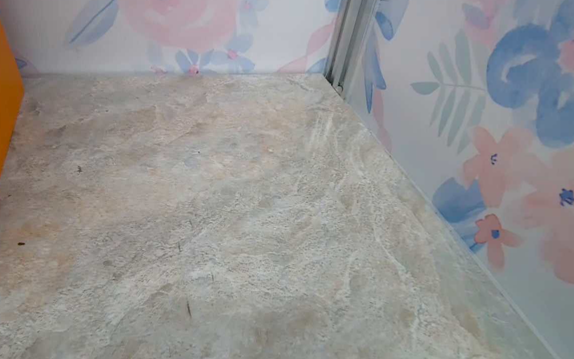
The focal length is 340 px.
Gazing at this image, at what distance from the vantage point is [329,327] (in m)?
0.218

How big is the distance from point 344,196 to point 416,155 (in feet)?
0.497

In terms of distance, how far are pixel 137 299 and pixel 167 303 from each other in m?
0.019

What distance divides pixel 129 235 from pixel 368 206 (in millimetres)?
204

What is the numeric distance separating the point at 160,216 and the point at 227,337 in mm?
108

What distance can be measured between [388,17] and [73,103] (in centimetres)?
38.0

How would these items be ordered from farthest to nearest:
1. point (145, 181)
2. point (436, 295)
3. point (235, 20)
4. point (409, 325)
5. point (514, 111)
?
point (235, 20)
point (514, 111)
point (145, 181)
point (436, 295)
point (409, 325)

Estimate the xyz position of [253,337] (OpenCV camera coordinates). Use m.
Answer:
(-0.022, 0.092, 0.203)

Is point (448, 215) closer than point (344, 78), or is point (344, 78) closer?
point (448, 215)

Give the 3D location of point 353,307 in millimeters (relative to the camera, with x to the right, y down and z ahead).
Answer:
(45, 83, 232)

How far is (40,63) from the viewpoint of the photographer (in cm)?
40.1

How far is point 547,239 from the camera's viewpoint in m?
0.289

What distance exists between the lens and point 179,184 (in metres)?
0.290

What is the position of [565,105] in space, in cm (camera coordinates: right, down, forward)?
(20.8, -5.1, 27.0)

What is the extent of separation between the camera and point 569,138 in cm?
26.9

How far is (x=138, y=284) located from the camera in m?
0.215

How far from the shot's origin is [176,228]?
0.834 feet

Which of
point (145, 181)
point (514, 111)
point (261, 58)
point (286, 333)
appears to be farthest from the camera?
point (261, 58)

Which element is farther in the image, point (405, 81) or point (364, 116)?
point (364, 116)

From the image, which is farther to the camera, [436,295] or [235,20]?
[235,20]

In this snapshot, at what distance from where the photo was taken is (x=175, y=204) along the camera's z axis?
27.2 centimetres

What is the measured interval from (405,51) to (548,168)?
0.660ft

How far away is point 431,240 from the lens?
0.956 ft
